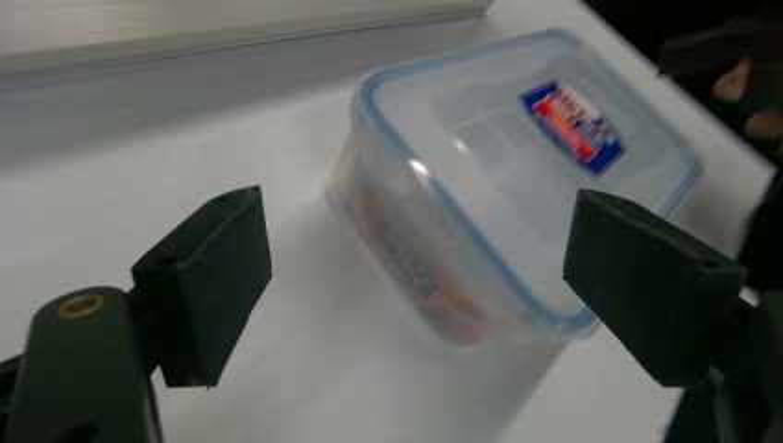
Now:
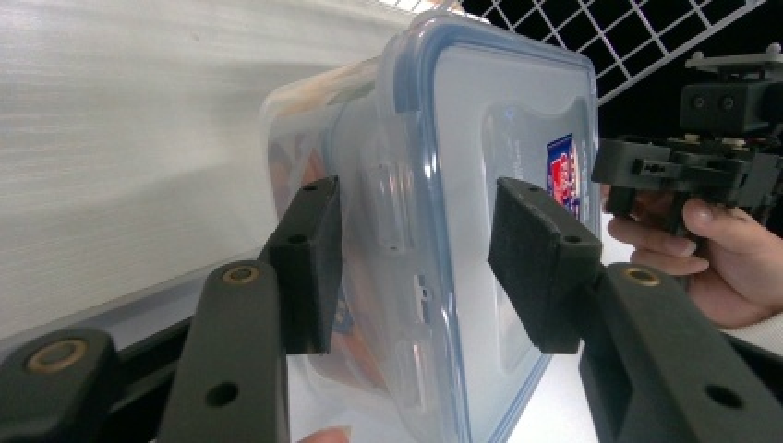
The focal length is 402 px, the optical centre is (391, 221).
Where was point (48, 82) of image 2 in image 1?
out of view
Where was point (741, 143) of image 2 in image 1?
out of view
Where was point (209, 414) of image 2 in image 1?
on the gripper
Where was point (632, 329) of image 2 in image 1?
on the gripper
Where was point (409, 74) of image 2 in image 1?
moved
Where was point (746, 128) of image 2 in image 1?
out of view
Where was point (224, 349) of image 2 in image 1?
on the gripper
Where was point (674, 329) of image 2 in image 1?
on the gripper
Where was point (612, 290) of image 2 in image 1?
on the gripper
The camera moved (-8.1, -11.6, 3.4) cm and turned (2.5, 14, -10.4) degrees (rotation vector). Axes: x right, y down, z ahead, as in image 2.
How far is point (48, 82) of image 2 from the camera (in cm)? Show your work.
Match in image 1: out of view, so can't triangulate
Depth ≈ 13.1 cm
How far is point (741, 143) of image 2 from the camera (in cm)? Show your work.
Match in image 1: out of view, so can't triangulate
Depth ≈ 25.5 cm
